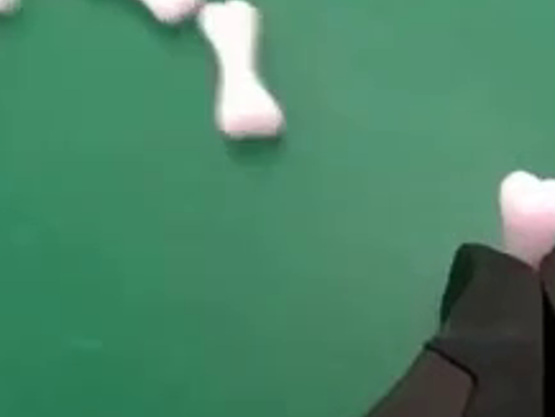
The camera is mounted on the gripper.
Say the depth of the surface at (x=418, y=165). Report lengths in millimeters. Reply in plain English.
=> The estimated depth of the surface at (x=418, y=165) from the camera is 124 millimeters.
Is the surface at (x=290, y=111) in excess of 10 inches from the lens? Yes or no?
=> no
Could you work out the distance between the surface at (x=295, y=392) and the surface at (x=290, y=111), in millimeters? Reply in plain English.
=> The estimated distance from the surface at (x=290, y=111) to the surface at (x=295, y=392) is 44 millimeters.
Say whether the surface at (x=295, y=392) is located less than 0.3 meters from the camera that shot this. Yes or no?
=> yes
